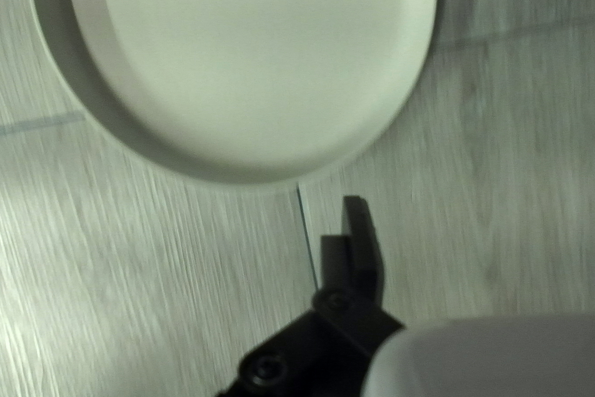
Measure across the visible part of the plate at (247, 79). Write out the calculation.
True size ≈ 22.5 cm
Opposite edges: (68, 85), (414, 85)
Size in pixels = 414 - 68 = 346 px
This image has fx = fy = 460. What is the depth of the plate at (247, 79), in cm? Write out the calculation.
Depth = focal length · true size / size in pixels = 460 · 22.5 / 346 = 29.9 cm
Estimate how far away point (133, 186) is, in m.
0.32
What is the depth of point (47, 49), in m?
0.28
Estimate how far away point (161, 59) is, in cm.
30.9
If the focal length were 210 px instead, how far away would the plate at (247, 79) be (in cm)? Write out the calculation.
Depth = focal length · true size / size in pixels = 210 · 22.5 / 346 = 13.7 cm
